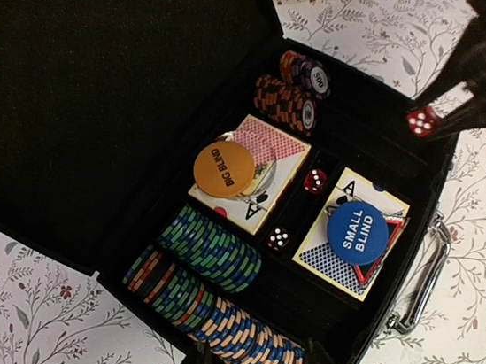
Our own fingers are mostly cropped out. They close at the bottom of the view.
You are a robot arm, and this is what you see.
Along the gripper's own axes, the orange disc at (224, 166) is offset from the fingertips by 3 centimetres to the left, 1 centimetre up and 16 centimetres forward.
With respect to the fingers, the red die at (422, 121) is located on the right.
The end effector points straight at the case at (104, 91) after shifting 10 centimetres to the left and 8 centimetres up.
The forward distance from the fingertips along the approach axis to the blue disc at (358, 228) is 12 centimetres.
The along-axis distance from the fingertips to the white floral cloth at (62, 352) works out to 8 centimetres.
